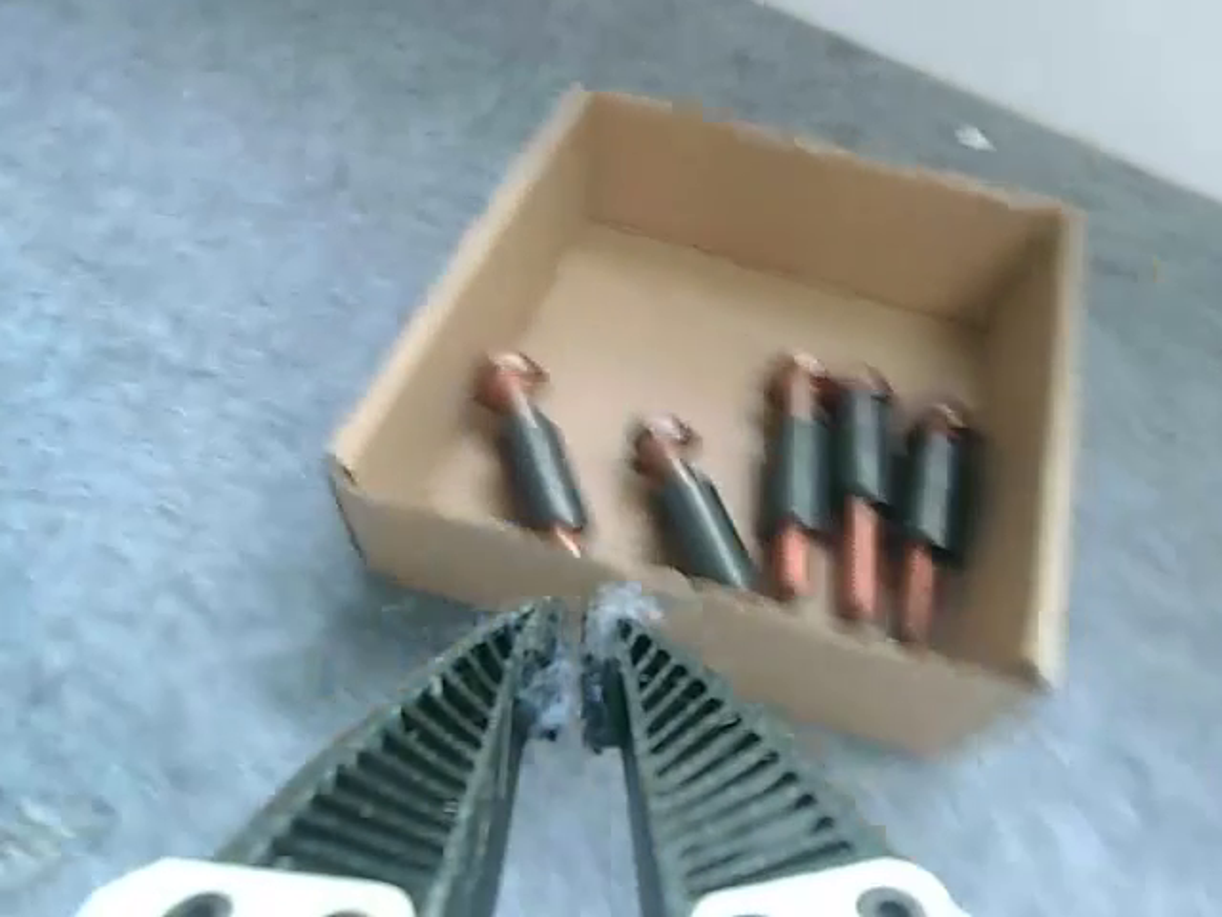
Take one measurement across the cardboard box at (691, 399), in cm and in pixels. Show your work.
Real span ~ 15.2 cm
Edges: (409, 326), (1070, 498)
Apparent span = sqrt((1070 - 409)**2 + (498 - 326)**2) = 683 px
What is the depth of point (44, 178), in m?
0.295
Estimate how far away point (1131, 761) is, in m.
0.205
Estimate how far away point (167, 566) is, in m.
0.216
